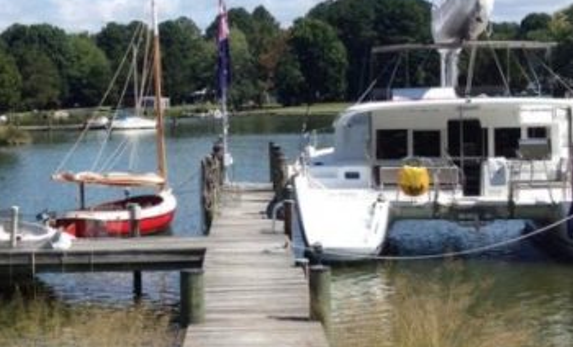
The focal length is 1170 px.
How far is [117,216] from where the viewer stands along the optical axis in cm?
2794

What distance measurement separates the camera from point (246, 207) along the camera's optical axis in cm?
2806

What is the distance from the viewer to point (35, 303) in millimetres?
19177

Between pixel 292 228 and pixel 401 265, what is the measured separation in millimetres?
2372

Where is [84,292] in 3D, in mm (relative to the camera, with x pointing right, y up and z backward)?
(-3849, -2266, -22215)

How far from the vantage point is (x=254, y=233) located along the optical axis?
2311cm

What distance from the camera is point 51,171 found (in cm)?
5719

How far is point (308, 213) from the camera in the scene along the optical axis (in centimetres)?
2239

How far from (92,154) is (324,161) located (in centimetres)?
4651

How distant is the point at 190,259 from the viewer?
20.7 meters

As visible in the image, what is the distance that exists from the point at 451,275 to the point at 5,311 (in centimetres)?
819

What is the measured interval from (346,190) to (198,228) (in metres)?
10.1

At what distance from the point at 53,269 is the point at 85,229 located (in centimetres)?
660

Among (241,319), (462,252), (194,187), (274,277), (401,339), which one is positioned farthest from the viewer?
(194,187)

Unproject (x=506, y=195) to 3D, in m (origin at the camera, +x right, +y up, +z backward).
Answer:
(4.35, -0.43, -23.69)

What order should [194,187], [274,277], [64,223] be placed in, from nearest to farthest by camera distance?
[274,277]
[64,223]
[194,187]

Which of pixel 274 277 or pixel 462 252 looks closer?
pixel 274 277

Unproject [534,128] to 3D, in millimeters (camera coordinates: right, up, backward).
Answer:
(5313, 975, -25652)

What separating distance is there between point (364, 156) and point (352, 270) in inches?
169

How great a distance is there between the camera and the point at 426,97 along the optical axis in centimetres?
2576

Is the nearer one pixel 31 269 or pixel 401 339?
pixel 401 339

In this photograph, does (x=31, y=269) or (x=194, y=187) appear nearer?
(x=31, y=269)

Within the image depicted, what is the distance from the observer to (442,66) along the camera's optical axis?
29066 mm
